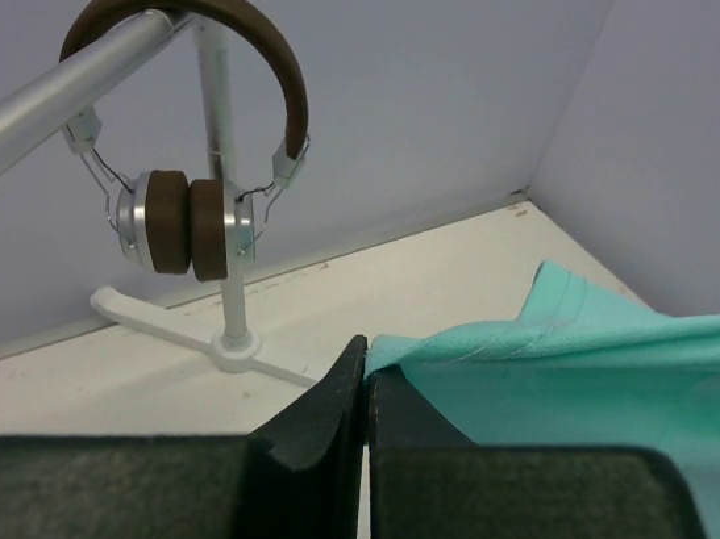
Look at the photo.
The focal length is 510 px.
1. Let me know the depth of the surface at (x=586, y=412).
158 mm
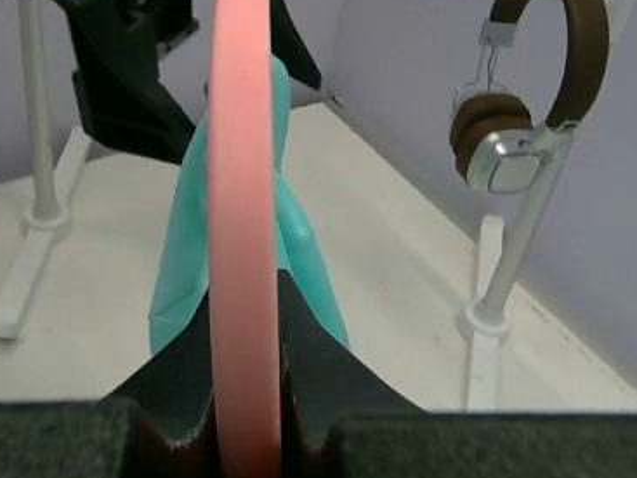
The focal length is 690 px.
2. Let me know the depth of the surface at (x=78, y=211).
873 mm
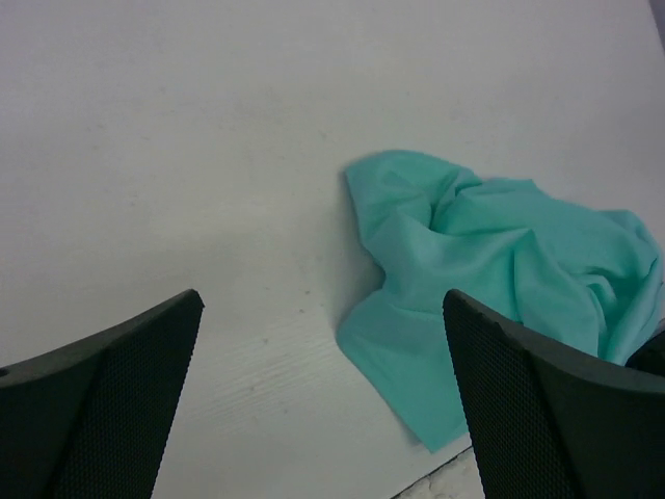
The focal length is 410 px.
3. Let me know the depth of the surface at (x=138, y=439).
105 mm
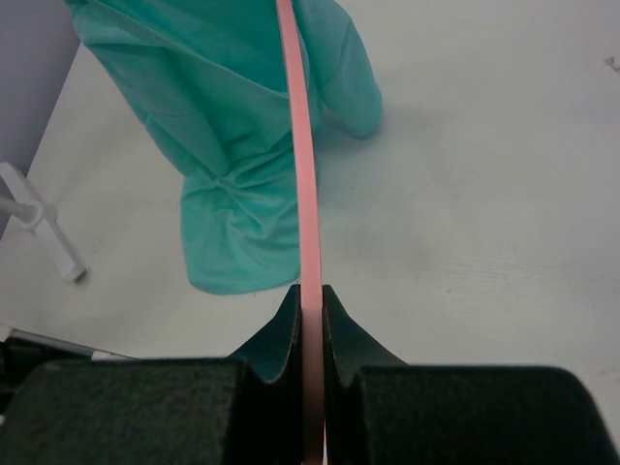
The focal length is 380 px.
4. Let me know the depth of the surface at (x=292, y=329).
103 mm
